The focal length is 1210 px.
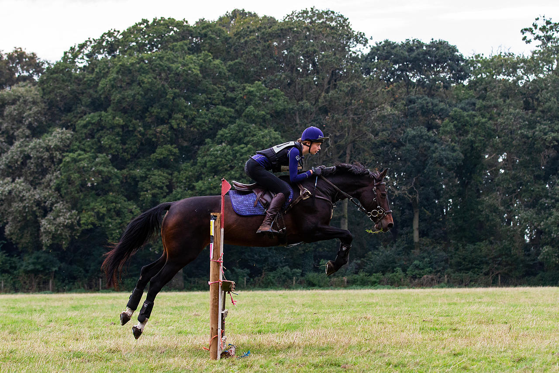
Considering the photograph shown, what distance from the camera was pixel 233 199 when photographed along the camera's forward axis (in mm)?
19953

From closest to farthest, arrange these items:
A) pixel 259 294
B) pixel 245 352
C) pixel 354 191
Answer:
pixel 245 352
pixel 354 191
pixel 259 294

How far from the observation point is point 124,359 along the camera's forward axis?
56.4 ft

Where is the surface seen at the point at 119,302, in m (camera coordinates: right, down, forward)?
(-5.94, 4.29, 44.81)

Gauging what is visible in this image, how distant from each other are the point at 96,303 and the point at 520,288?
23.4m

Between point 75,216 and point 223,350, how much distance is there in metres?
60.3

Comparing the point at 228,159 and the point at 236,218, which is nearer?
the point at 236,218

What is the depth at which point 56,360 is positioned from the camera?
17000 millimetres

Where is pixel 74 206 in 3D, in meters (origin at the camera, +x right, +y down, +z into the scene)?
(-13.32, 1.29, 78.50)

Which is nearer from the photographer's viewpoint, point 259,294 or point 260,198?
point 260,198

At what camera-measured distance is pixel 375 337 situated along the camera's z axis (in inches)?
777

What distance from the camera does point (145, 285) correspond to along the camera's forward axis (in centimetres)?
2052

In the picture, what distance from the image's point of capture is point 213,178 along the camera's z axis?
3039 inches

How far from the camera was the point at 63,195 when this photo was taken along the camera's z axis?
7806cm

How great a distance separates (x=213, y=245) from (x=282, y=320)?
826 cm

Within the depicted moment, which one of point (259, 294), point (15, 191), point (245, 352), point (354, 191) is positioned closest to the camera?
point (245, 352)

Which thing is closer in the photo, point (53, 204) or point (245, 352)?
point (245, 352)

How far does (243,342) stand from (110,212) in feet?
190

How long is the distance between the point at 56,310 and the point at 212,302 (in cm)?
1858

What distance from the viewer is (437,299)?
3787 centimetres

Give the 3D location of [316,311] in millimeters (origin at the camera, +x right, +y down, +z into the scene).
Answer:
(926, 3140, 30391)

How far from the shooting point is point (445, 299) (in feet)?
125

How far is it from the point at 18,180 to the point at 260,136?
52.5ft
